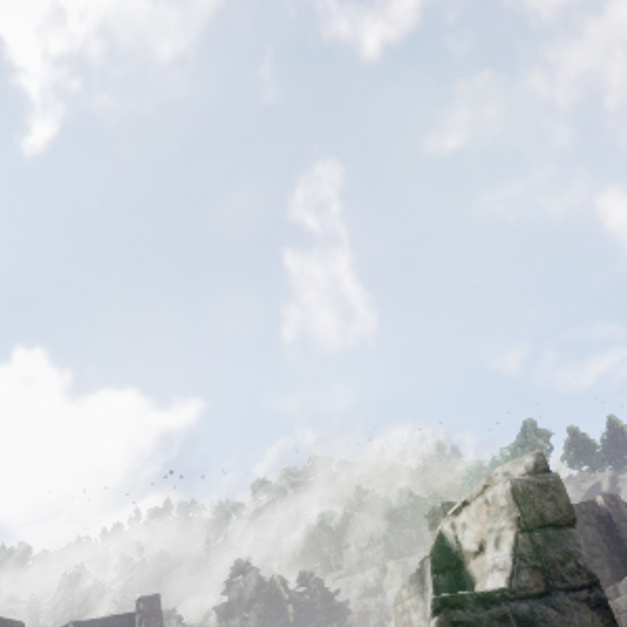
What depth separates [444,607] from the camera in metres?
3.67

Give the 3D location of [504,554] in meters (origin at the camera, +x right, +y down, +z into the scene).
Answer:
(1.12, 1.45, 4.11)

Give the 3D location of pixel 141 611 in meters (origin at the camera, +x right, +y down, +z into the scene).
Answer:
(-11.62, 19.94, 44.94)

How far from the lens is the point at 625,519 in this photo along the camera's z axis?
3231 cm

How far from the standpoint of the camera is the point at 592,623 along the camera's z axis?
13.2 ft

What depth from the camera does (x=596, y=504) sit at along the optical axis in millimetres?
32553

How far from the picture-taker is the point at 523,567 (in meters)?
4.05

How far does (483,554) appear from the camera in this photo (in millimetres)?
4820

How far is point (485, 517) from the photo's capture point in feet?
15.8

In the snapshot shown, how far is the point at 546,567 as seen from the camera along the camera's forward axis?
4.12m

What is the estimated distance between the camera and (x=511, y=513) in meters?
4.31
